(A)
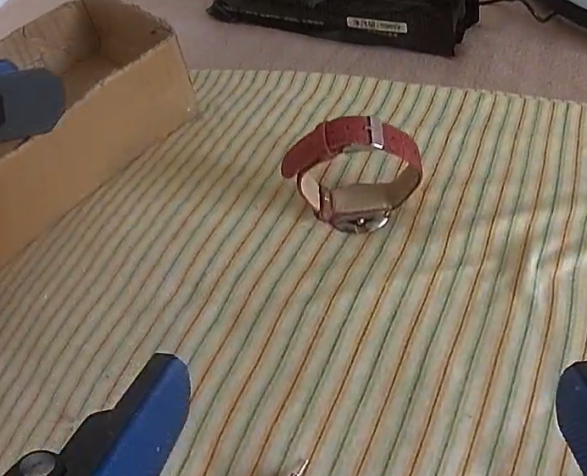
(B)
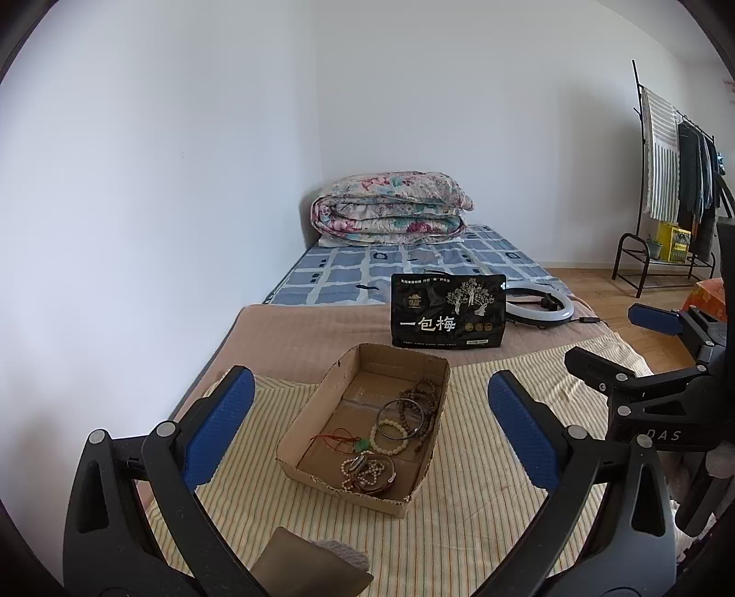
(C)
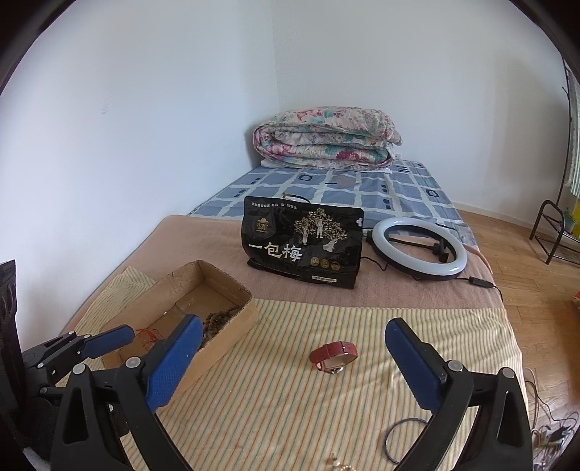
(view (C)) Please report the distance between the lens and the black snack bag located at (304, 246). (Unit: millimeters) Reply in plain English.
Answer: I'd say 413 millimeters.
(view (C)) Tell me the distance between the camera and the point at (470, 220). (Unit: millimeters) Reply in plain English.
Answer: Approximately 1214 millimeters.
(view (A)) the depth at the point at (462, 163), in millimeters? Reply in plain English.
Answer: About 268 millimeters from the camera.
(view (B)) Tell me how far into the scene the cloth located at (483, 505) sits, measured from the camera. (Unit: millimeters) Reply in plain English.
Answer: It's 250 millimeters away.
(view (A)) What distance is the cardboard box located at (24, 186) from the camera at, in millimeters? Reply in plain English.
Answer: 265 millimeters, roughly.
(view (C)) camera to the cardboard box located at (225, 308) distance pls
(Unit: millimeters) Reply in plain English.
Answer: 379 millimeters from the camera.
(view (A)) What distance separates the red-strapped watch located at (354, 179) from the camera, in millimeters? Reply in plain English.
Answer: 275 millimeters.
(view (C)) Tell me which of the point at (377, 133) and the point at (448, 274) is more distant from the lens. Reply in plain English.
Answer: The point at (377, 133), it's more distant.
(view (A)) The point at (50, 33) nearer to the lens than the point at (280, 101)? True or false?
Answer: false
